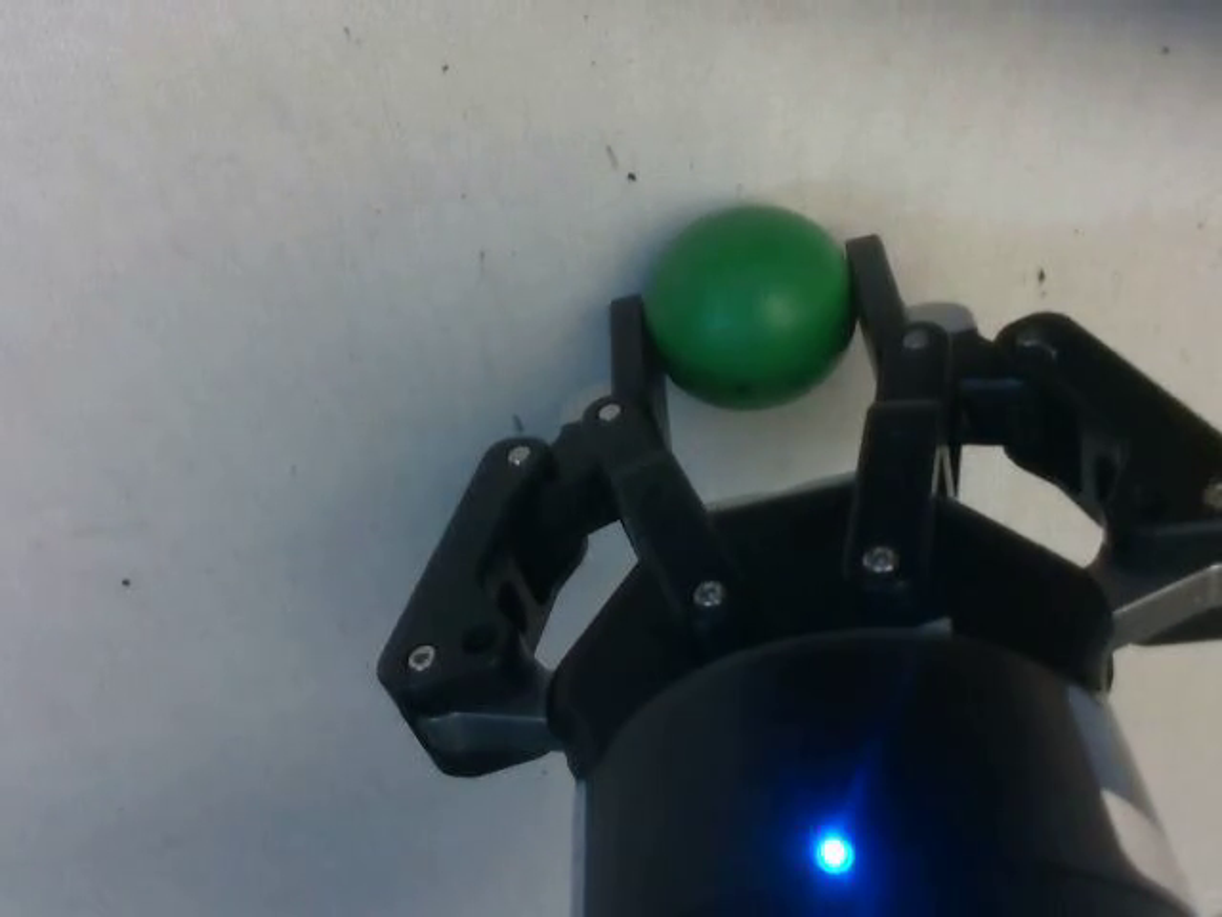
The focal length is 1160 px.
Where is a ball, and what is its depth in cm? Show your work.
Position in the image: (745, 304)
Opposite edges: (753, 205), (753, 407)
Span in pixels = 407 - 205 = 202 px
Actual span ~ 4.1 cm
Depth = focal length * actual span / span in pixels = 1160 * 4.1 / 202 = 23.5 cm
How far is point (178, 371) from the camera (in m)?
0.27
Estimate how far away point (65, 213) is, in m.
0.25
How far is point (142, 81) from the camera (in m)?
0.23
